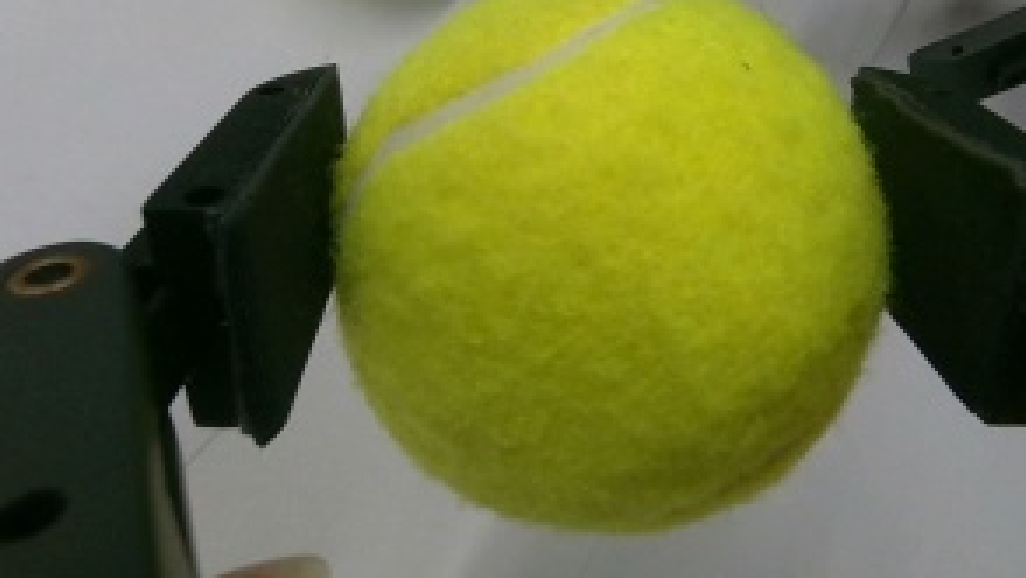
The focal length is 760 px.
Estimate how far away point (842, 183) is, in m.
0.083
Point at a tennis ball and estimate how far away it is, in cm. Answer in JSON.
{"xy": [611, 215], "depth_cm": 7.5}
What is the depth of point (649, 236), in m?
0.075
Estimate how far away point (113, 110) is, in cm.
24.3
